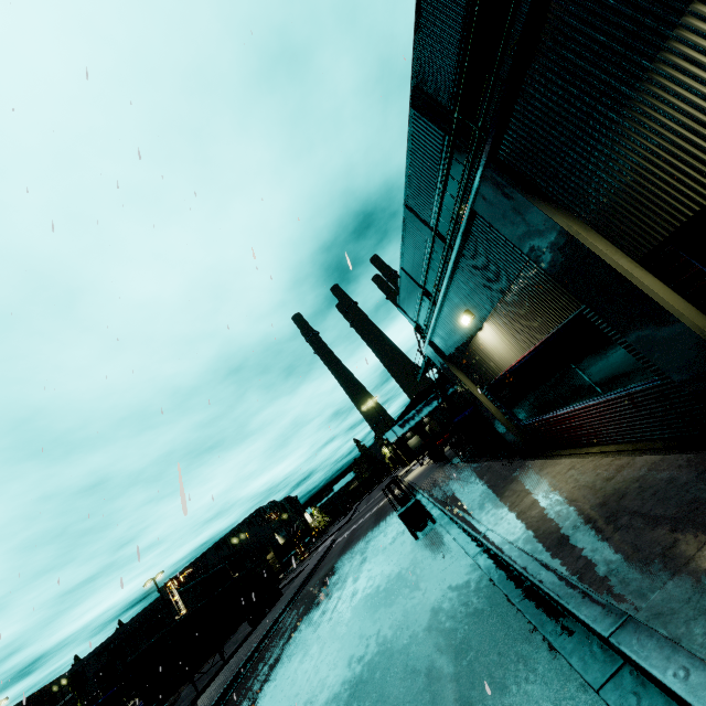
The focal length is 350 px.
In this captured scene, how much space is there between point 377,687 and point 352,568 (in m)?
13.4

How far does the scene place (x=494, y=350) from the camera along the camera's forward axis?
9.26 meters

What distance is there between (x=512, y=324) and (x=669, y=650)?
5.86m

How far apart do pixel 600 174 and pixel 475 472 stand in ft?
43.7

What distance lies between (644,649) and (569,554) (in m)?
2.15

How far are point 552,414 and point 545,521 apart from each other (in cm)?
337

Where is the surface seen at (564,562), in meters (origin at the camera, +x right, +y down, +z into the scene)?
(2.99, 2.95, 4.99)

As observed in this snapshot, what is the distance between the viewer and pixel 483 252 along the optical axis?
696 centimetres

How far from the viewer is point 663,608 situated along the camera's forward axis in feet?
10.7

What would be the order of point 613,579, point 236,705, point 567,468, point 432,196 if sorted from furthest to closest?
point 432,196 > point 236,705 > point 567,468 > point 613,579

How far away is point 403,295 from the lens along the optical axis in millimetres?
36344

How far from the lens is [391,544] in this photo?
54.7 ft

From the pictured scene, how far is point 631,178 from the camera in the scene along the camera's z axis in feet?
12.8

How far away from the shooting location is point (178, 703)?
901 inches

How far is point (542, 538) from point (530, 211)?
5.34 m

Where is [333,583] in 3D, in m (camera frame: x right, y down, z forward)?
(-1.04, 12.36, 18.97)

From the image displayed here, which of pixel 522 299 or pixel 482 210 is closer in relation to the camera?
pixel 482 210

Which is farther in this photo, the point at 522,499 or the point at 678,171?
the point at 522,499

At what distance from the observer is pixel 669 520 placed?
13.8ft

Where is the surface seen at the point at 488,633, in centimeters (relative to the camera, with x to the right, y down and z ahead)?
(205, 426, 535)

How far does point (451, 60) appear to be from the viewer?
46.8 feet

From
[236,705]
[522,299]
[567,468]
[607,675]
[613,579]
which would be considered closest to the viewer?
[607,675]

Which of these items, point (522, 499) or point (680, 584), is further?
point (522, 499)
